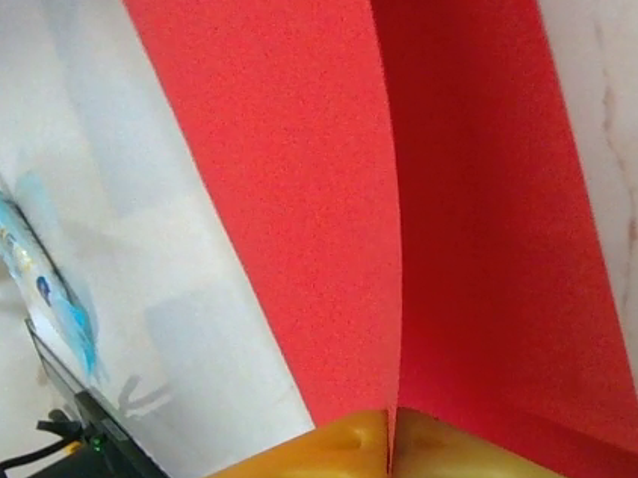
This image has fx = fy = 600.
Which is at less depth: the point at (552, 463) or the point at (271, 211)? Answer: the point at (552, 463)
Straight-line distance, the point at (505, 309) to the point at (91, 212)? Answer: 9.5 inches
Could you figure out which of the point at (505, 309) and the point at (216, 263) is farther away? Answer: the point at (216, 263)
